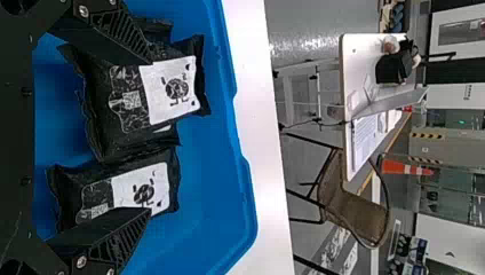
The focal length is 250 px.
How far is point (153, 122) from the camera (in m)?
0.226
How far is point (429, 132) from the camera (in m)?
6.723
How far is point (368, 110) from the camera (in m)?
1.011
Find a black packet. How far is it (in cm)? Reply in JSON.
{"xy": [95, 188], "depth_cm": 21.3}
